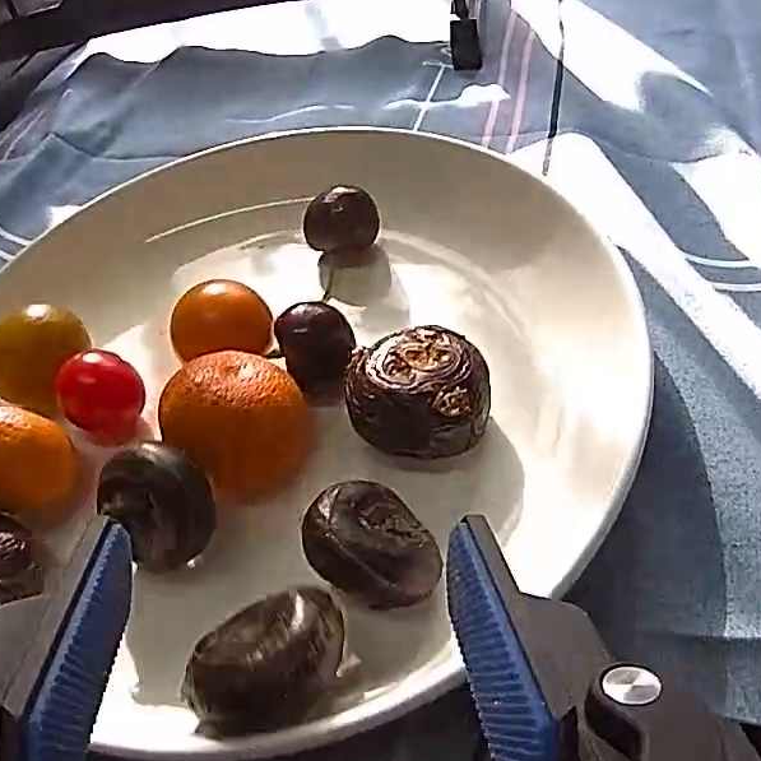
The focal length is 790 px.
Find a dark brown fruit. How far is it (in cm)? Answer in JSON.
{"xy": [417, 391], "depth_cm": 21.9}
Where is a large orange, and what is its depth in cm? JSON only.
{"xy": [233, 409], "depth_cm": 22.3}
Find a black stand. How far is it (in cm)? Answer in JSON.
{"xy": [35, 29], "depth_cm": 55.4}
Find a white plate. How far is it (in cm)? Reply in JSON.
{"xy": [488, 254], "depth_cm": 28.3}
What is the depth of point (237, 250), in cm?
33.0
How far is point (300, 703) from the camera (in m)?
0.166
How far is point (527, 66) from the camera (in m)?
0.408
